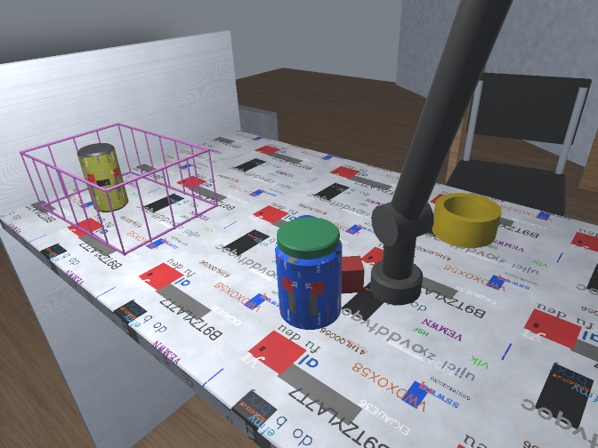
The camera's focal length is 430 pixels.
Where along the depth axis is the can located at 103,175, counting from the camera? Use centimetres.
80.4 centimetres.
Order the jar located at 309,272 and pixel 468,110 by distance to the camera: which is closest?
The jar located at 309,272.
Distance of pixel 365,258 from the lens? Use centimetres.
67.9 centimetres.
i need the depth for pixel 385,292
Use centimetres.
57.2 centimetres.
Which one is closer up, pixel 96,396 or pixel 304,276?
Pixel 304,276.
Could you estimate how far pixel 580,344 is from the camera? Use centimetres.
51.1 centimetres.
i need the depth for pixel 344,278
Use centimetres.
59.2 centimetres.
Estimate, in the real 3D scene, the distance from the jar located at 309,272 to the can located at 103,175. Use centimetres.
51.0 centimetres.
